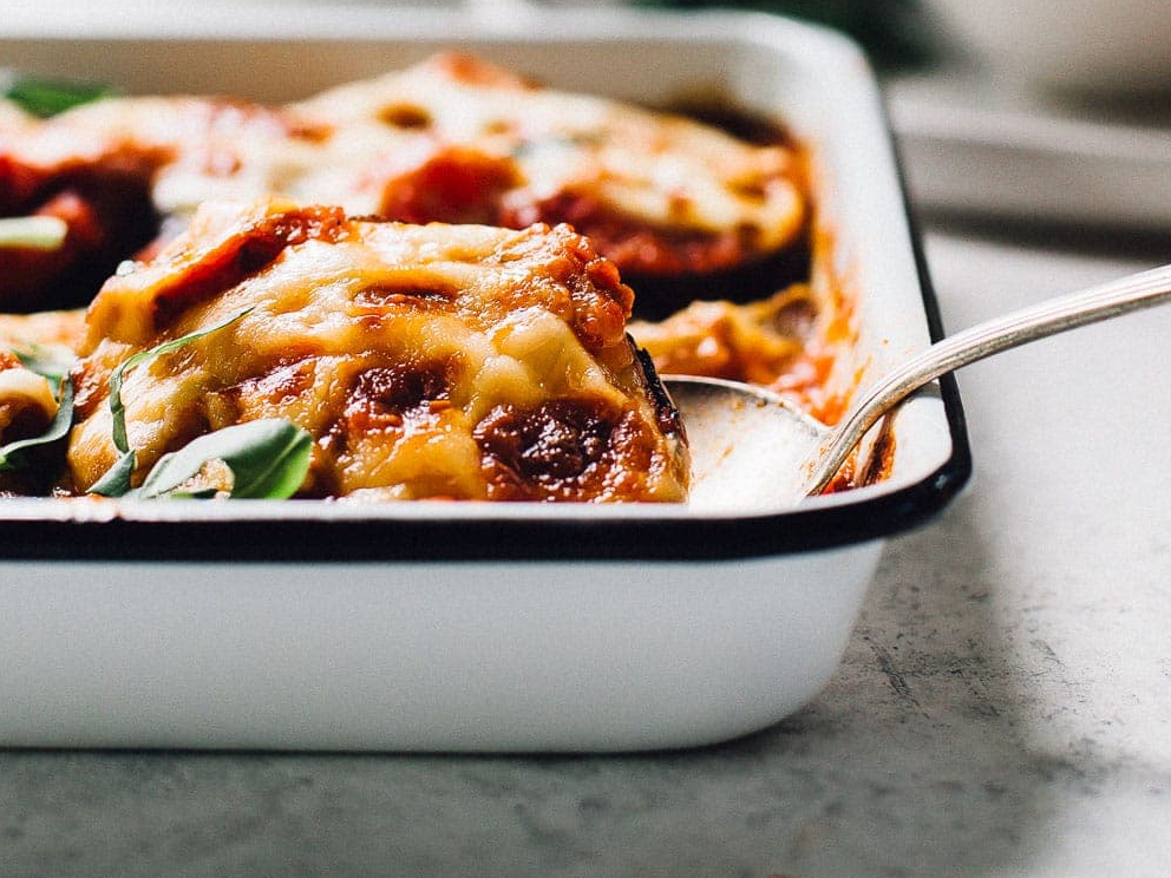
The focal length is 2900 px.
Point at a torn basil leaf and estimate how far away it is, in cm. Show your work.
Pixel: (119, 413)
Endpoints: (91, 495), (239, 310)
Apparent size = sqrt((239 - 91)^2 + (495 - 310)^2) = 237 px
Actual size: about 3.8 cm
Depth = focal length * actual size / apparent size = 2900 * 3.8 / 237 = 46.5 cm
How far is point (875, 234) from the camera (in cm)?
54.6
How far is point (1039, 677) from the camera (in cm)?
48.3
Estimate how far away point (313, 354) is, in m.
0.47
